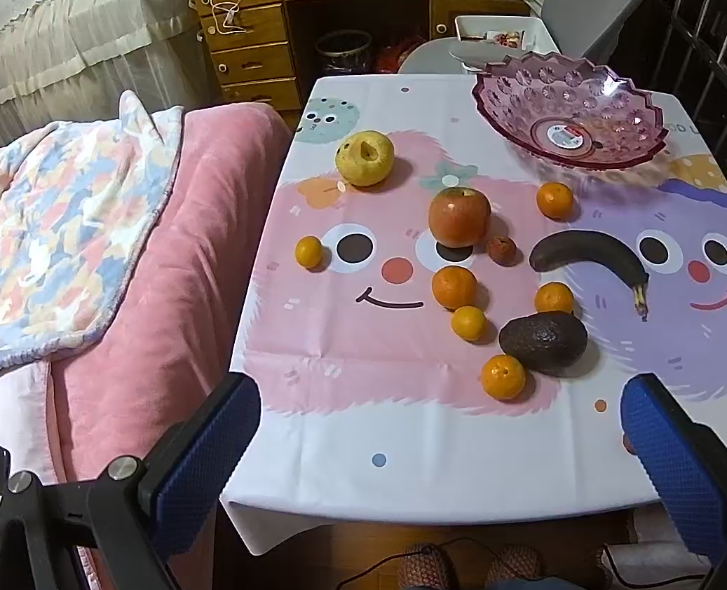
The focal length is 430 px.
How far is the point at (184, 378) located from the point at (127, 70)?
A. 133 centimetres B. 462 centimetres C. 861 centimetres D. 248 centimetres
A.

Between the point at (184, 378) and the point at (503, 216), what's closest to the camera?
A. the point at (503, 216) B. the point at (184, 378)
A.

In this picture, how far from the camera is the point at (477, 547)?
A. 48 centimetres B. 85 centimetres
B.

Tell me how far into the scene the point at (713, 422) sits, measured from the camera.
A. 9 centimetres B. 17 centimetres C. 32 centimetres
C.

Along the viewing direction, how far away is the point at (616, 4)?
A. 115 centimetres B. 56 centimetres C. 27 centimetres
B.

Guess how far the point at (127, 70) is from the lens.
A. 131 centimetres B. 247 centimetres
A.

